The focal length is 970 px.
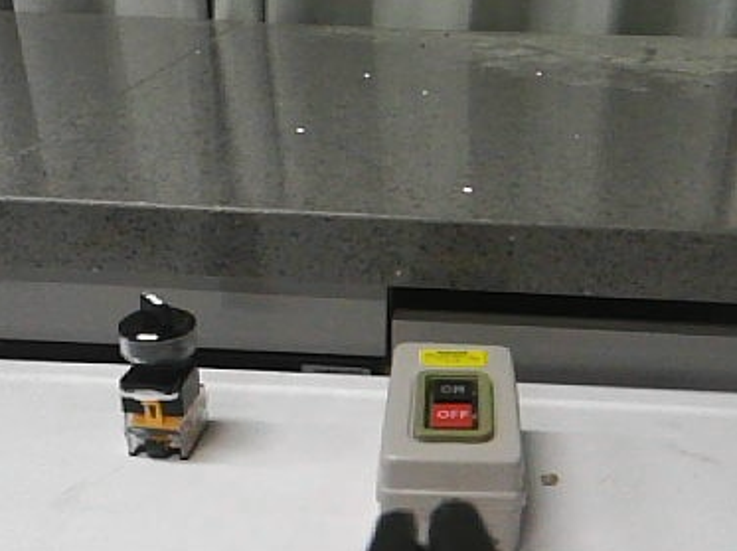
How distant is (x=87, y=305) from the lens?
0.543m

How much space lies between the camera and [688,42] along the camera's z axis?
3.140ft

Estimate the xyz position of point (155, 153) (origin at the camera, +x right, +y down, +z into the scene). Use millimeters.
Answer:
(-127, -73, 594)

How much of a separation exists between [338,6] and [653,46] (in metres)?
0.327

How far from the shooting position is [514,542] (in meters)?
0.395

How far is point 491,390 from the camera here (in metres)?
0.424

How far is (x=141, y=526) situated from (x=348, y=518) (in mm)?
88

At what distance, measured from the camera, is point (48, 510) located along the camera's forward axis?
42.9 cm

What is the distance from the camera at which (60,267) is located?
52.9 centimetres

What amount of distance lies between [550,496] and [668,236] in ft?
0.473

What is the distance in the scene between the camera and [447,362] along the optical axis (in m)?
0.446

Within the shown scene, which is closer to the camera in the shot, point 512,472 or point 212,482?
point 512,472

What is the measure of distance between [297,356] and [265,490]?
0.113 m

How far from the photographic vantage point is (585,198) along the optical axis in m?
0.524

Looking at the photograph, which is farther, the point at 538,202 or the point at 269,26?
the point at 269,26

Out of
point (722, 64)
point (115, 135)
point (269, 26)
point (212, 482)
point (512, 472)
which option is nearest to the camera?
point (512, 472)

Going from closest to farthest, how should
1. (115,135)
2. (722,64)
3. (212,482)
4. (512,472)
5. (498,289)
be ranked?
(512,472), (212,482), (498,289), (115,135), (722,64)

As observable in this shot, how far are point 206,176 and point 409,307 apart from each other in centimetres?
13.7

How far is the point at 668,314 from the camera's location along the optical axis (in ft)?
1.685

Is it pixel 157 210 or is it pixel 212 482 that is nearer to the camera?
pixel 212 482

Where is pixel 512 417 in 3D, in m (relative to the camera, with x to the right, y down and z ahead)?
(0.061, 0.060, 0.408)

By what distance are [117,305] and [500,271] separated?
210mm

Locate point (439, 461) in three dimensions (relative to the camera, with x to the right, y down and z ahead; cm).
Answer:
(2.8, 7.3, 38.0)
